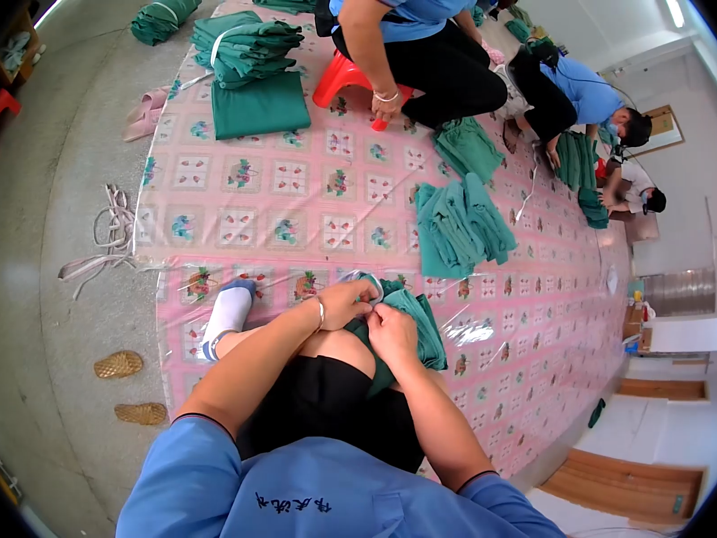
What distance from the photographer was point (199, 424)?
0.665 feet

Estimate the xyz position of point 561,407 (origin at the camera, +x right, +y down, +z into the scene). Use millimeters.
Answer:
(1494, 1032, 1421)

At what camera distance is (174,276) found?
0.603 metres

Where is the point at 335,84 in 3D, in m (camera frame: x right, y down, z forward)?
(-0.072, -0.578, 0.721)

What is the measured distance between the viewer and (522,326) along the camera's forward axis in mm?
1159

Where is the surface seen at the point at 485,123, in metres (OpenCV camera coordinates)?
(0.662, -0.751, 1.175)

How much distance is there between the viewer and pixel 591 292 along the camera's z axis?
171.3 centimetres

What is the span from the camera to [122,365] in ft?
2.211

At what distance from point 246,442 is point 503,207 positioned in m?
1.293

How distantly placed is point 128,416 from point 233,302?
2.427ft

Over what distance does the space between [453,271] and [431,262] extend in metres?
0.101

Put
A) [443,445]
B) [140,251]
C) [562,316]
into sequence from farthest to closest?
[562,316], [140,251], [443,445]

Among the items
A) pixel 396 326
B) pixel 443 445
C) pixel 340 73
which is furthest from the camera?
pixel 340 73

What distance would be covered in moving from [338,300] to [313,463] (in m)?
0.239

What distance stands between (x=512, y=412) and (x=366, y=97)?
62.64 inches

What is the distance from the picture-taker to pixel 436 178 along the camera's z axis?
981 mm

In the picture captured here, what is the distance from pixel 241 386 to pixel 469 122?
117.7 cm

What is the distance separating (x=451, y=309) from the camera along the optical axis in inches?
37.62

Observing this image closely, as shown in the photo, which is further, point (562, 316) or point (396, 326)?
point (562, 316)

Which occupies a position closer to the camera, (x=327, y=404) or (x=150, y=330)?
(x=327, y=404)

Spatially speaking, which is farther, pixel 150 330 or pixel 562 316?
pixel 562 316

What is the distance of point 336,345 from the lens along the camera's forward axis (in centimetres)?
39.0

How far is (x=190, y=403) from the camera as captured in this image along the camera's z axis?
246 mm
